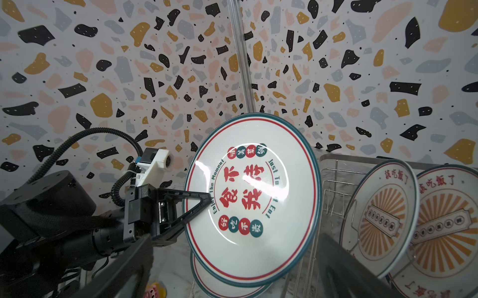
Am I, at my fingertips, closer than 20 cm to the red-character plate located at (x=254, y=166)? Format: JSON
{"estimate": true}
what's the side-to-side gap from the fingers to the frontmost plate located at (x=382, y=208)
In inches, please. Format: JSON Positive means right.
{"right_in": 8.9}
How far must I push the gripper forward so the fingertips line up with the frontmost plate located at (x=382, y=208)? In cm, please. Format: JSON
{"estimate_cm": 12.5}
